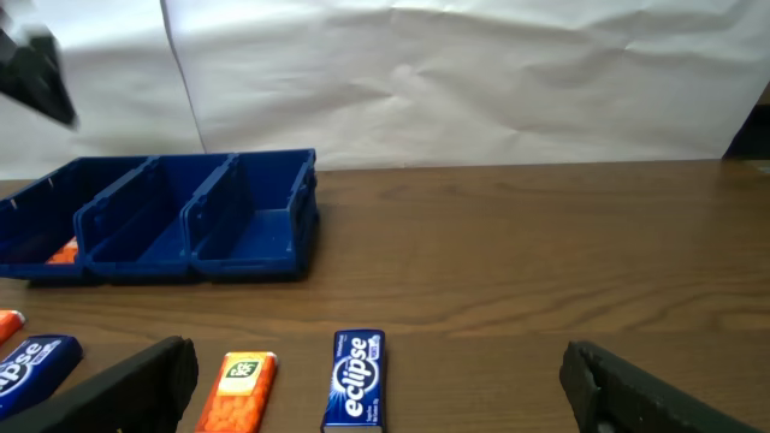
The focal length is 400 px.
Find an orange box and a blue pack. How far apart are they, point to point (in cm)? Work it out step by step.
Orange box: pixel (243, 387), depth ≈ 25.3 cm
Blue pack: pixel (357, 379), depth ≈ 24.4 cm
Gap in the image plane ≈ 7.5 cm
Depth gap = 25.3 - 24.4 = 0.9 cm
Straight-line distance = √(gap in the image plane² + depth gap²) = √(7.5² + 0.9²) = 7.6 cm
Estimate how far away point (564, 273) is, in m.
0.375
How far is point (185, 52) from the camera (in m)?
0.505
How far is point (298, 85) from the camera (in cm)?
52.0
